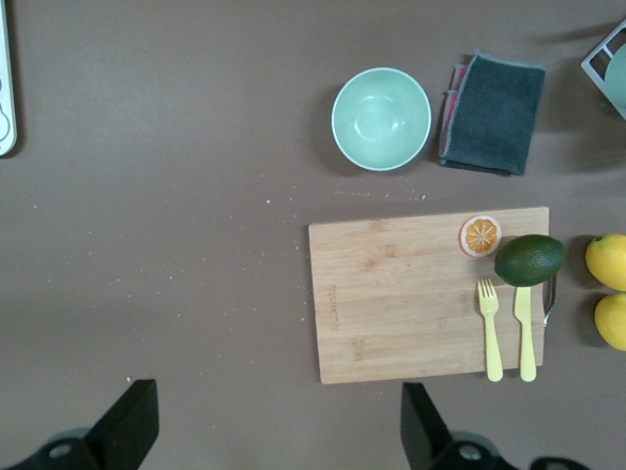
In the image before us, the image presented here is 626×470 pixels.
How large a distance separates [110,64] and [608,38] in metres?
0.64

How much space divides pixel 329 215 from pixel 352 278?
0.09 m

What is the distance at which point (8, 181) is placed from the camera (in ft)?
1.82

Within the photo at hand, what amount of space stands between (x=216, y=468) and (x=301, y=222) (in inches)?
16.32

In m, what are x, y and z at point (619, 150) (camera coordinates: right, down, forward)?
(0.416, -0.115, 0.561)

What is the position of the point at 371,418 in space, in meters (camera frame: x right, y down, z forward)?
(0.090, 0.281, 0.628)

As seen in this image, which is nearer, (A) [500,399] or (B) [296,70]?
(B) [296,70]

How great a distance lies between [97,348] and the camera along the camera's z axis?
600 millimetres

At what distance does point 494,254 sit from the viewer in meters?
0.57

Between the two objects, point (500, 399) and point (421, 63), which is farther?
point (500, 399)

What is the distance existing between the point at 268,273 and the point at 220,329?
0.11 metres

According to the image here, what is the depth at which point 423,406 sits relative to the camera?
0.13 metres

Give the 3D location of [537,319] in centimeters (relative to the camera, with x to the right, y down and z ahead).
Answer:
(32.1, 12.1, 58.8)

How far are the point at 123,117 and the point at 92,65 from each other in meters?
0.07

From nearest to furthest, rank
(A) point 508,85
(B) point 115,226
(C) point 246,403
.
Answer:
(A) point 508,85 < (B) point 115,226 < (C) point 246,403

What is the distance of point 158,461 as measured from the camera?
25.10 inches

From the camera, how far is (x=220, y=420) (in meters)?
0.63

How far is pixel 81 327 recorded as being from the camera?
0.59 meters

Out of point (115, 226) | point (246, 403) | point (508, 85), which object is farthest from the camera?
point (246, 403)

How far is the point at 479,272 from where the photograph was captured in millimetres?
573

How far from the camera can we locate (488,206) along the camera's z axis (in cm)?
57.1

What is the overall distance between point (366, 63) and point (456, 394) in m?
0.49

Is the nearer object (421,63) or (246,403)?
(421,63)
